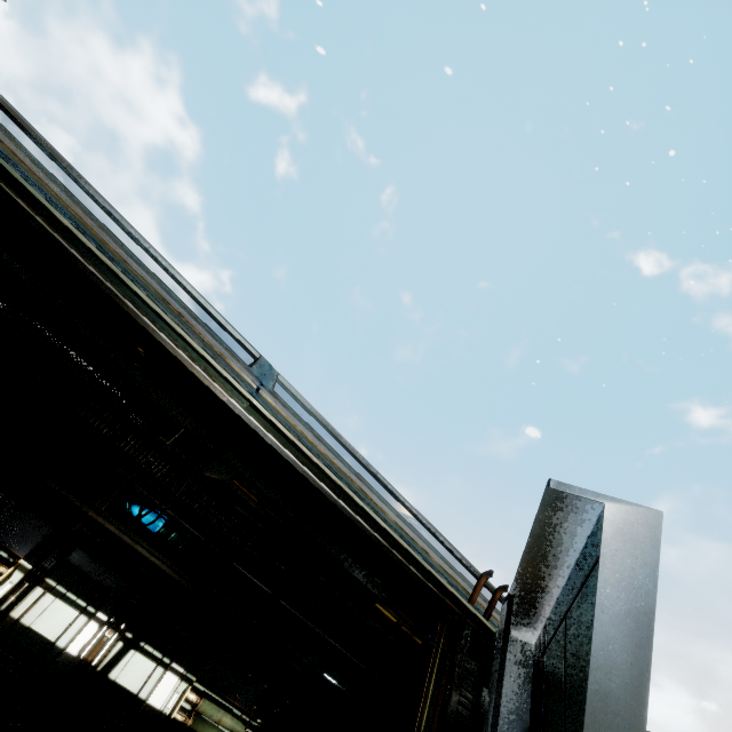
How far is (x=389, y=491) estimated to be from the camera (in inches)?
128

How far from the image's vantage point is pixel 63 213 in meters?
1.56

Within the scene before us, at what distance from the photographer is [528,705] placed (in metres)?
1.65

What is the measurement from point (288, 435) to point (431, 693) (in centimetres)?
148

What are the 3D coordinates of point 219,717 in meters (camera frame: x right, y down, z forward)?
(-2.99, 7.17, 7.46)

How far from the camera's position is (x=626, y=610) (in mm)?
990

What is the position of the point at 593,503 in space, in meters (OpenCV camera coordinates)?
(0.68, 0.41, 1.09)

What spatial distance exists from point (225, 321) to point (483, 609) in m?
2.63

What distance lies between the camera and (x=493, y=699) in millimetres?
1341

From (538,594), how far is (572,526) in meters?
0.54

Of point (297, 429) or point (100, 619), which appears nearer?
point (297, 429)

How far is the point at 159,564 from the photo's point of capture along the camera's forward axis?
22.3 ft

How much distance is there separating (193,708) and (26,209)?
9.26 meters

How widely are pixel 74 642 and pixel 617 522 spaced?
929cm

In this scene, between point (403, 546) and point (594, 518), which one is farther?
point (403, 546)

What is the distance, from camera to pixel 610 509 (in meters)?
1.06

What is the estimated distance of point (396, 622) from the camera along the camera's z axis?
698cm

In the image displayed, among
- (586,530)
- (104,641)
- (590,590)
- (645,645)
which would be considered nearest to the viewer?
(645,645)

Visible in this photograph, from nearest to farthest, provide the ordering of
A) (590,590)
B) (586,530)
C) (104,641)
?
(590,590)
(586,530)
(104,641)

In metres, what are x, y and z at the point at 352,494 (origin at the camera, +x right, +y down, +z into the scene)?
(-0.06, 0.60, 1.71)

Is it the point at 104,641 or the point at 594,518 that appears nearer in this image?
the point at 594,518

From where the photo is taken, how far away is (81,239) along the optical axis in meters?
1.36

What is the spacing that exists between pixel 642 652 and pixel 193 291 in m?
2.87
